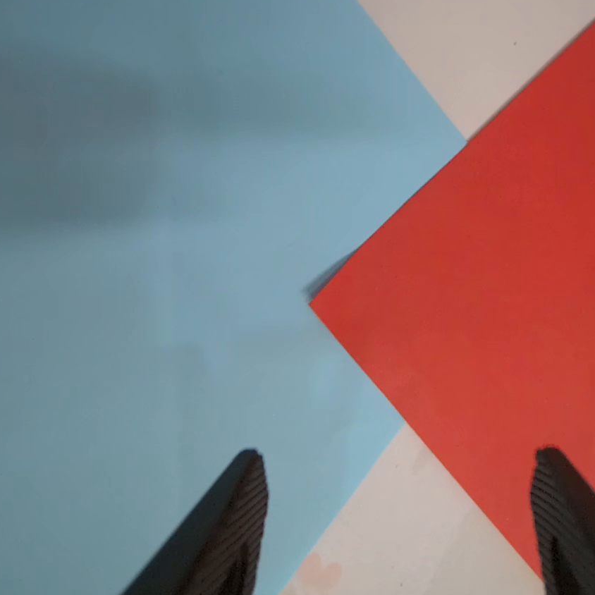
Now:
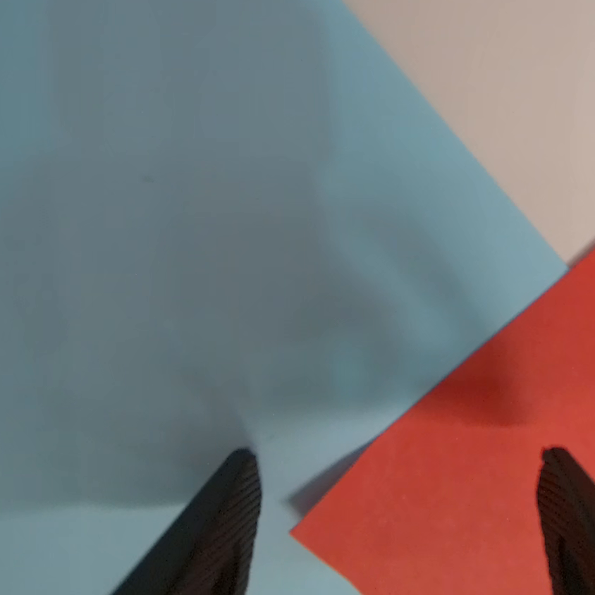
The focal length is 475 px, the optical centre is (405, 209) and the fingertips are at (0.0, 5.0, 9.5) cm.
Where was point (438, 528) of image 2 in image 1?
[398, 310]
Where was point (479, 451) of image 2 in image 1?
[422, 259]
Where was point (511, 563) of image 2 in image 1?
[444, 336]
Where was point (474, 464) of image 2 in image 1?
[420, 268]
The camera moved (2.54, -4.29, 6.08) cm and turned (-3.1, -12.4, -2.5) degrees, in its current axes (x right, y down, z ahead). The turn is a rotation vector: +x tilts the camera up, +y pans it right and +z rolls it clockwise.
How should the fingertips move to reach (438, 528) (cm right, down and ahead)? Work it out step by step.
Same point in image 1: (398, 310)
Lens distortion: small
With the camera's turn undone = (398, 310) rotated by (3.1, 12.4, 2.5) degrees = (498, 287)
Parallax in y = 287 - 528 = -241 px
Pixels from centre = 287 - 209 = 78 px
Depth = (focal length × move down - pixels from centre × move ahead) / parallax = (475 × (-4.29) - 78 × 6.08) / (-241) = (-2037.75 - 474.24) / (-241) = -2511.99 / (-241) = 10.4 cm
Right of the camera ≈ 0.7 cm
Down from the camera ≈ 6.5 cm
Offset = (right, down, depth) - fingertips = (0.7, 6.5, 10.4) - (0.0, 5.0, 9.5) = (0.7, 1.5, 0.9) cm
Would closing now pinch that exact spot? maybe
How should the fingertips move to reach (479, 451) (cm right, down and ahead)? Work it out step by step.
Same point in image 1: (422, 259)
Lens distortion: small
With the camera's turn undone = (422, 259) rotated by (3.1, 12.4, 2.5) degrees = (525, 237)
Parallax in y = 237 - 451 = -214 px
Pixels from centre = 237 - 209 = 28 px
Depth = (focal length × move down - pixels from centre × move ahead) / parallax = (475 × (-4.29) - 28 × 6.08) / (-214) = (-2037.75 - 170.24) / (-214) = -2207.99 / (-214) = 10.3 cm
Right of the camera ≈ 1.6 cm
Down from the camera ≈ 4.9 cm
Offset = (right, down, depth) - fingertips = (1.6, 4.9, 10.3) - (0.0, 5.0, 9.5) = (1.6, -0.1, 0.8) cm
Would closing now pinch that exact spot? maybe
